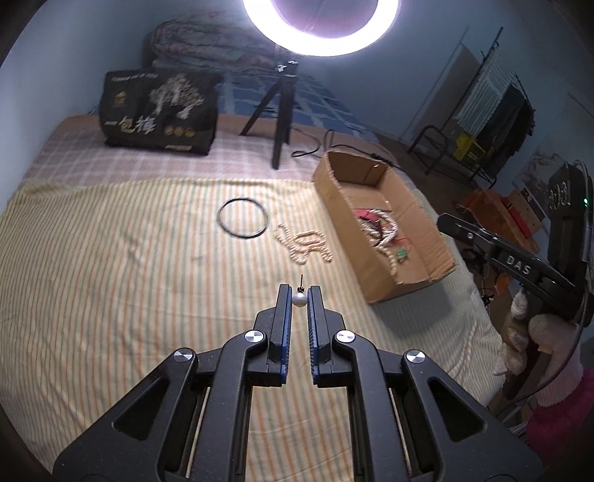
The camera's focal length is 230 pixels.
Prompt: Estimate the distance from the camera to the pearl stud earring located at <300, 299>. Give it in meters. Format: JSON
Response: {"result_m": 0.118}

Prompt: What's the 3D distance the spot at pixel <387, 79> to the pearl stud earring located at <300, 299> (meters)? Format: JSON
Response: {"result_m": 2.058}

Prompt: The spot at pixel <290, 108> or the spot at pixel <471, 263>, farther from camera? Format: JSON
Response: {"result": "spot at pixel <471, 263>"}

Prompt: Determine whether the spot at pixel <169, 61> or the spot at pixel <387, 79> is closer to the camera. Format: JSON
Response: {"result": "spot at pixel <169, 61>"}

Prompt: Figure out whether the spot at pixel <237, 343> or the spot at pixel <483, 153> is nearer the camera. Format: JSON
Response: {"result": "spot at pixel <237, 343>"}

Prompt: What's the depth of the spot at pixel <210, 147> in this frame (meters)? Format: JSON
Response: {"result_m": 0.380}

